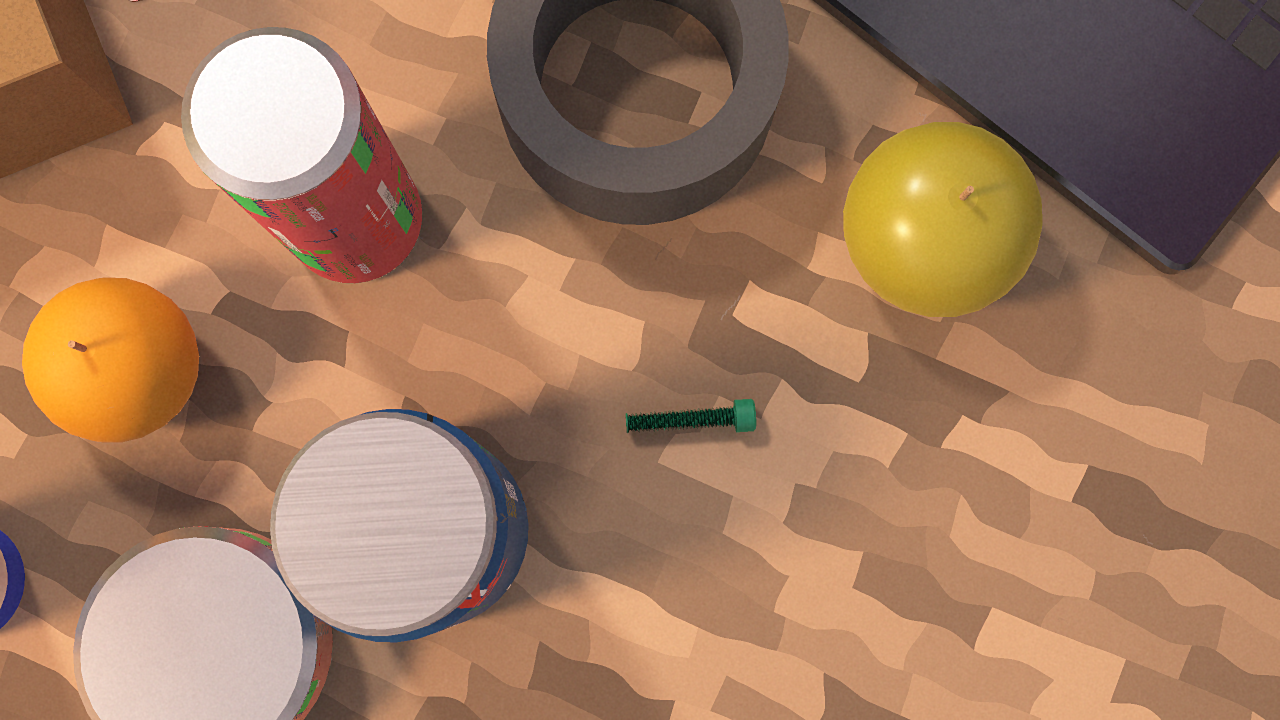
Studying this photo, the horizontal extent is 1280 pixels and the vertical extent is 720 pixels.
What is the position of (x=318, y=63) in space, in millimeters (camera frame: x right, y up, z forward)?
(-95, 87, 410)

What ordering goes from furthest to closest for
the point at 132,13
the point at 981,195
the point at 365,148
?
the point at 132,13
the point at 981,195
the point at 365,148

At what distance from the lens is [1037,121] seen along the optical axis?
53.6 cm

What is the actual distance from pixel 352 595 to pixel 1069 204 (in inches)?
12.41

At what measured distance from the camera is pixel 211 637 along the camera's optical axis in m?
0.483

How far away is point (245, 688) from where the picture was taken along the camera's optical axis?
18.93 inches

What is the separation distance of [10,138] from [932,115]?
350mm

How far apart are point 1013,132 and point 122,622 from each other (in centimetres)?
37.4

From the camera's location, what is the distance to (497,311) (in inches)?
21.10

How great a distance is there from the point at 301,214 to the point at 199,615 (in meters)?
0.153

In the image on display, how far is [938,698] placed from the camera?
517mm

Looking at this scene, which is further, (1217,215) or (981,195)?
(1217,215)

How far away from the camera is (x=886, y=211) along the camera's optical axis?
0.484 m

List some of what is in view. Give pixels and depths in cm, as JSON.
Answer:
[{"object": "bolt", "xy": [698, 418], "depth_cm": 52.2}, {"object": "can", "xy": [199, 633], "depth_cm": 48.3}]

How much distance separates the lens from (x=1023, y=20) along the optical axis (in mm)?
542

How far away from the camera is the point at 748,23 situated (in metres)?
0.503

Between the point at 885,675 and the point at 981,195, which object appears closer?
the point at 981,195

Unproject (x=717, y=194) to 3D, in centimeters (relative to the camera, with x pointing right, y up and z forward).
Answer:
(3.0, 6.3, 53.2)
